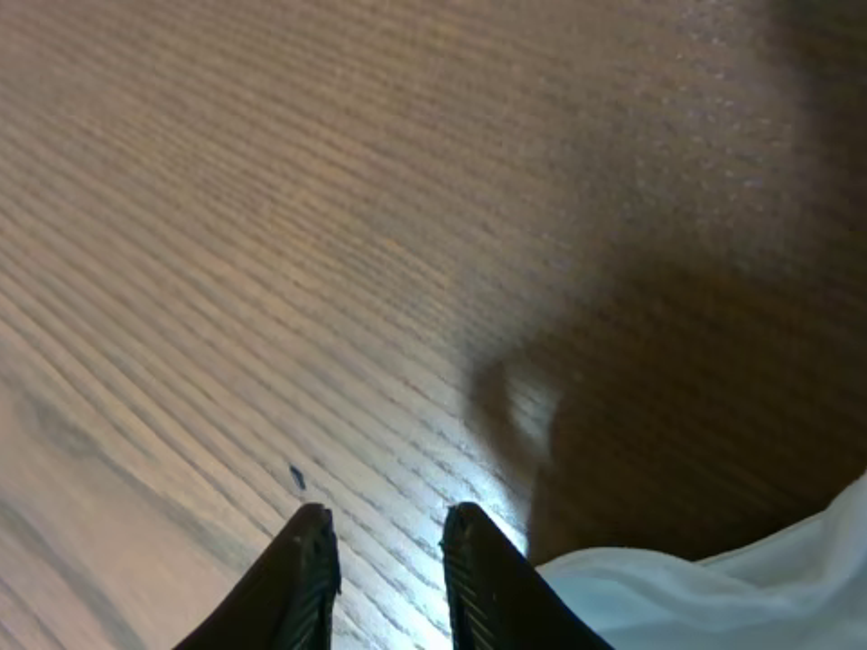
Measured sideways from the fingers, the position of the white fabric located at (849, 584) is 80 mm right.
